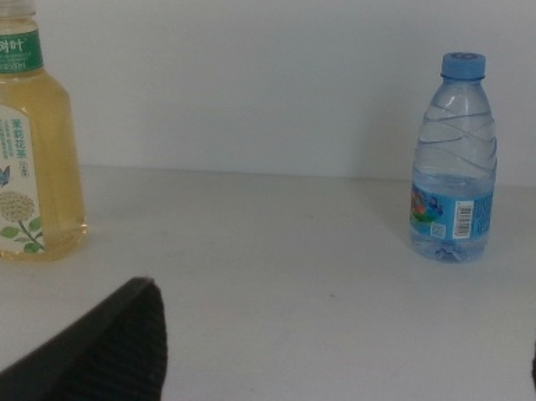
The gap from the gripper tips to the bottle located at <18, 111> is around 15.5 inches.
